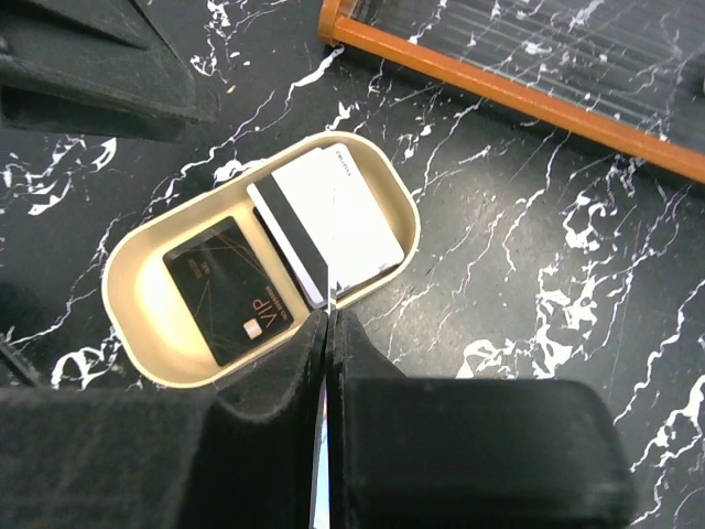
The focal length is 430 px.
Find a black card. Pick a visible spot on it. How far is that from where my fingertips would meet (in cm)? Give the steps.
Where the fingertips would meet: pixel (329, 317), depth ≈ 14.9 cm
Black card: pixel (238, 311), depth ≈ 28.3 cm
Forward = object depth − fingertip depth = 28.3 − 14.9 = 13.4 cm
Right of the fingertips ≈ -6.7 cm
Down from the fingertips ≈ 1.1 cm
Distance = √(forward² + right² + down²) = √(13.4² + (-6.7)² + 1.1²) = 15.0 cm
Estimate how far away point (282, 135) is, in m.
0.313
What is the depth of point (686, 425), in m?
0.289
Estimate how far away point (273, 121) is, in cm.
31.5
